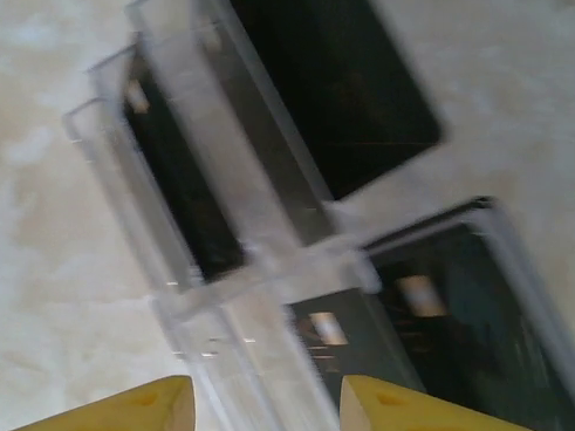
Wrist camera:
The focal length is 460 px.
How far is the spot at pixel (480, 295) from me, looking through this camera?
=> It's about 10.6 cm away.
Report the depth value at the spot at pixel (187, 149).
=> Somewhere near 15.0 cm.
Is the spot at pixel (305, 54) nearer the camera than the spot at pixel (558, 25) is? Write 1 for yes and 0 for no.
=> 1
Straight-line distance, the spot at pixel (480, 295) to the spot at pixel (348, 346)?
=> It's about 4.6 cm.
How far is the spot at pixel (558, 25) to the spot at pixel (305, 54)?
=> Just about 15.8 cm.
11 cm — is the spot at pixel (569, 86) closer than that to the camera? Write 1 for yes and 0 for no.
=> 0
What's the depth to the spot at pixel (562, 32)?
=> Maybe 21.8 cm.
